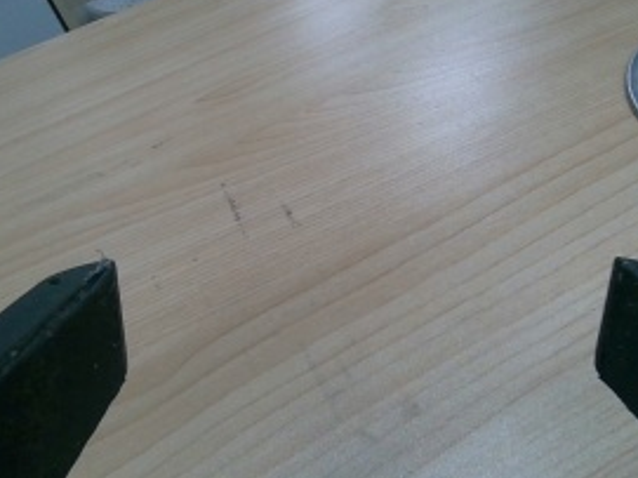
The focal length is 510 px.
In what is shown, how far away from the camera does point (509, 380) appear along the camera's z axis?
16.0 centimetres

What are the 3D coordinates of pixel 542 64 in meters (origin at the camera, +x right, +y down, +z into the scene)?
(0.113, -0.089, 0.264)

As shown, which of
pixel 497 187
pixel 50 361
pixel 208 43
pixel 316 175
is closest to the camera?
pixel 50 361

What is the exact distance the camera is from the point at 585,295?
175 millimetres

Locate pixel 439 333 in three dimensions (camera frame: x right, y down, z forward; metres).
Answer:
(0.041, 0.032, 0.176)

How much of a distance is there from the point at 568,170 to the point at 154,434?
189mm

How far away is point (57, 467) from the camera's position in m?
0.074

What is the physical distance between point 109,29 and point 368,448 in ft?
1.233

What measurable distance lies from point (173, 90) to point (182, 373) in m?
0.198

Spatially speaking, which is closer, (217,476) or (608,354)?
(608,354)

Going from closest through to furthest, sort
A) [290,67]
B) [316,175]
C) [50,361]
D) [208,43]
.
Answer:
[50,361] < [316,175] < [290,67] < [208,43]

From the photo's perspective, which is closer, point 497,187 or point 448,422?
point 448,422

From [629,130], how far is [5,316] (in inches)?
9.43

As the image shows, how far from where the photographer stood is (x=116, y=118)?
307 millimetres

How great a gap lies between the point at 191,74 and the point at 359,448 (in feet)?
0.844

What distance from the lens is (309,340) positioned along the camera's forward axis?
0.600 ft

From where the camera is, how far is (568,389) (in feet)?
0.509

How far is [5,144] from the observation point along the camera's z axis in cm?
31.2

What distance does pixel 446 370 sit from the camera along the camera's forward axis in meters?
0.166

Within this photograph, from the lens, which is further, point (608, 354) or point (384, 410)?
point (384, 410)

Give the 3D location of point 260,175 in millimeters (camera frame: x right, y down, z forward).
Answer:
(-29, -31, 247)

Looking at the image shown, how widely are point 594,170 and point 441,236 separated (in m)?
0.070

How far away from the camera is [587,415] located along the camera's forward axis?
5.87 inches
